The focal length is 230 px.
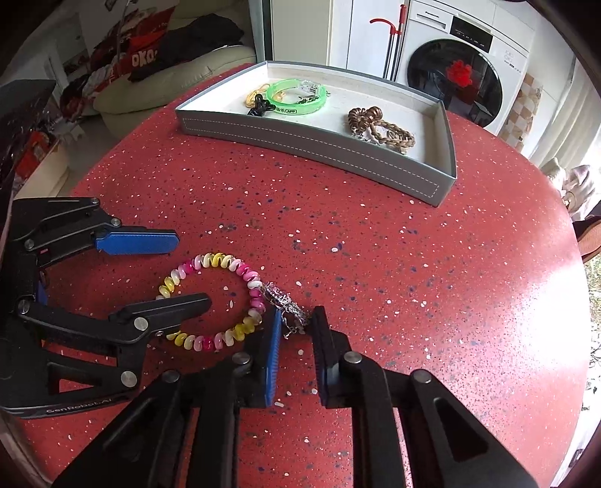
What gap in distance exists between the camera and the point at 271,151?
0.20 m

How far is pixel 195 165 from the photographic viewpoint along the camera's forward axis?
19.6 centimetres

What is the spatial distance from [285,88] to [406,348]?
0.31 meters

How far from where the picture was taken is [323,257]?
0.15 m

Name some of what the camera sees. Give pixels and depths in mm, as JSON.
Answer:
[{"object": "silver charm", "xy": [280, 295], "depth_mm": 133}, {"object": "grey curved tray", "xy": [312, 145], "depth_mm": 177}]

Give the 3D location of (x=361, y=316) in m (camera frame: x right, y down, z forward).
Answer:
(0.039, 0.036, 0.129)

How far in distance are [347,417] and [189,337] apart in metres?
0.10

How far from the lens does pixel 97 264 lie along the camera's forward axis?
0.15 metres

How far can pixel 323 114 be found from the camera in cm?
23.0

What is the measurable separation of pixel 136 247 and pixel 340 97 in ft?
1.00

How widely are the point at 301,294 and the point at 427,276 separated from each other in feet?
0.29

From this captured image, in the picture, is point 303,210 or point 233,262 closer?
point 233,262

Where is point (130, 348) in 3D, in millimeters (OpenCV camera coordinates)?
(-73, 41, 78)

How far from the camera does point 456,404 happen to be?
0.157 ft

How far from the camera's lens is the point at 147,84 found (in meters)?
0.67

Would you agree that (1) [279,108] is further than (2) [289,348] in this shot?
Yes

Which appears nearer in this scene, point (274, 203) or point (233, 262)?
point (233, 262)

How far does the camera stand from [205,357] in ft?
0.39
